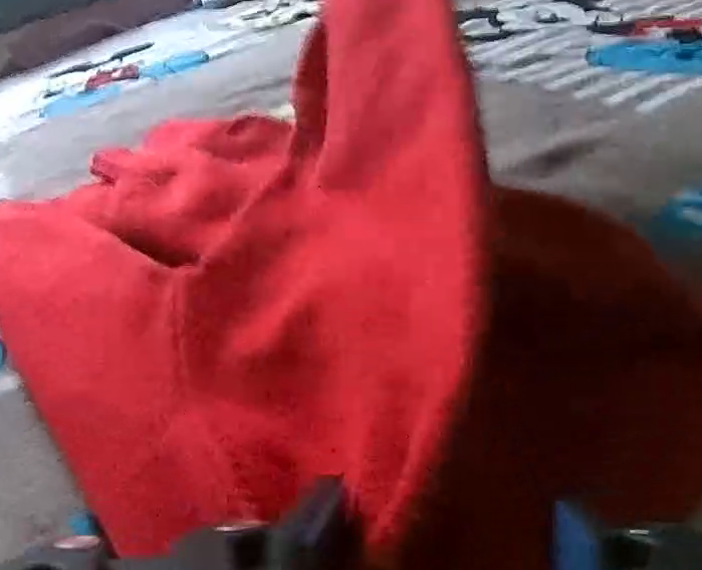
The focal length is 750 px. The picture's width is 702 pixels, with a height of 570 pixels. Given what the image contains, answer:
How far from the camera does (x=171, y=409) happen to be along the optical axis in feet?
0.679

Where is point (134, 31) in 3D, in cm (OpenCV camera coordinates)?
(-36.9, -42.1, 116.5)

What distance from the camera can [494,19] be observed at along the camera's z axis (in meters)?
0.611

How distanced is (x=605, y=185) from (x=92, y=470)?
22.1cm

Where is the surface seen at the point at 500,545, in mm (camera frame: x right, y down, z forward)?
(31, 55, 148)

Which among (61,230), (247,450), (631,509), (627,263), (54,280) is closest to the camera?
(631,509)

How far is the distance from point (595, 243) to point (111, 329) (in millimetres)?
159

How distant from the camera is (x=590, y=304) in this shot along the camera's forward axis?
7.81 inches

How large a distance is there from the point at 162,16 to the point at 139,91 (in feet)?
2.152

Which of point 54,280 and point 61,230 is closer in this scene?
point 54,280

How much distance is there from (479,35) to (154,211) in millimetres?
350

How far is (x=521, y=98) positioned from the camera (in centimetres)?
40.8

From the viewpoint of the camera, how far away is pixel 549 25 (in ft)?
1.884

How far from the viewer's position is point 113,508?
0.587ft

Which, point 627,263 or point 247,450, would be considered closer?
point 247,450

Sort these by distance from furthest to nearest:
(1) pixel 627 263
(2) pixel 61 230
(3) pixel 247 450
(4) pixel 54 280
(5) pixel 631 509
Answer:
(2) pixel 61 230 → (4) pixel 54 280 → (1) pixel 627 263 → (3) pixel 247 450 → (5) pixel 631 509

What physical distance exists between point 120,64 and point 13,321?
0.640m

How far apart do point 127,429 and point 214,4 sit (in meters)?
1.042

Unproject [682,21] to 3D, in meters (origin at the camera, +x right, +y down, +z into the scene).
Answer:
(0.253, -0.211, 0.519)

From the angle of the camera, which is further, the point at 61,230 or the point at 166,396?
the point at 61,230

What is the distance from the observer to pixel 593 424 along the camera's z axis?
0.581ft

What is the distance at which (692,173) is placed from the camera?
287 mm

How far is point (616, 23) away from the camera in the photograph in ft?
1.774
